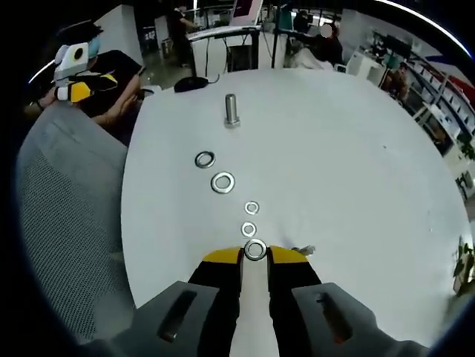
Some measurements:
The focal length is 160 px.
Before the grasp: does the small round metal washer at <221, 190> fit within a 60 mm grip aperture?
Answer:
Yes
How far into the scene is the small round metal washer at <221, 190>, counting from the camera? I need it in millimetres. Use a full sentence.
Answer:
The z-distance from the camera to the small round metal washer at <221, 190> is 229 mm.
